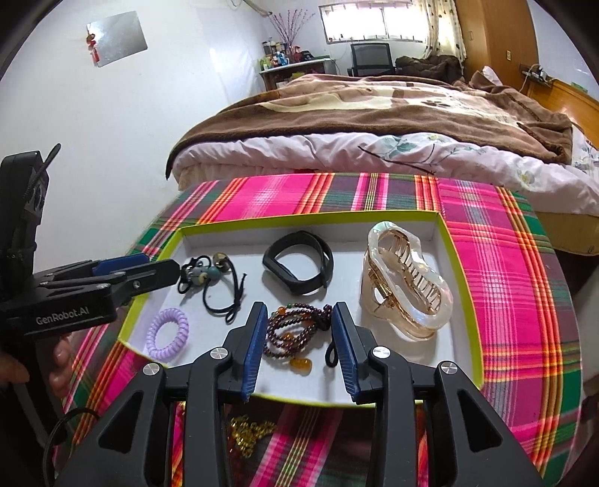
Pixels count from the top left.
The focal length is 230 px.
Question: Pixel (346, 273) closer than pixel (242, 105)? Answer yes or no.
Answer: Yes.

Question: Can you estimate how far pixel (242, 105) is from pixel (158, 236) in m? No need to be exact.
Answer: 0.82 m.

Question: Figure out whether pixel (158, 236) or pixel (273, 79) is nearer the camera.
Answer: Pixel (158, 236).

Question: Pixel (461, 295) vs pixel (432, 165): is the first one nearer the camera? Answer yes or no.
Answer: Yes.

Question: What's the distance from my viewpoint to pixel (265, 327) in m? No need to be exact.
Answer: 0.11 m.

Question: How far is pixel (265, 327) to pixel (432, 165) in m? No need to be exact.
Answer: 0.52 m.

